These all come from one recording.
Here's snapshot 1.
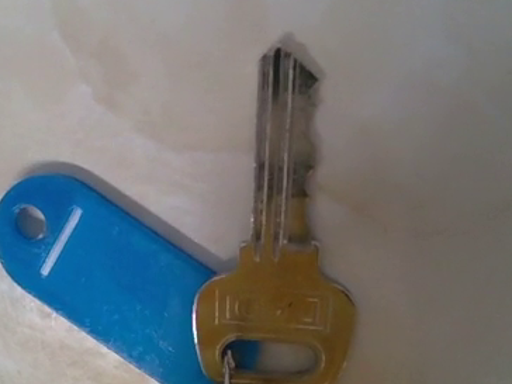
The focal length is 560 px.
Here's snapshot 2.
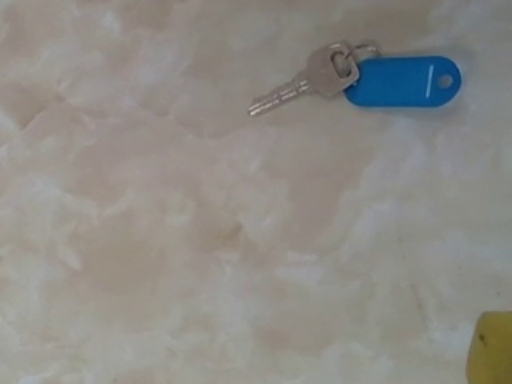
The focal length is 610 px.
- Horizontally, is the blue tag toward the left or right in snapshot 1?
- left
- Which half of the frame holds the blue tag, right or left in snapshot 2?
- right
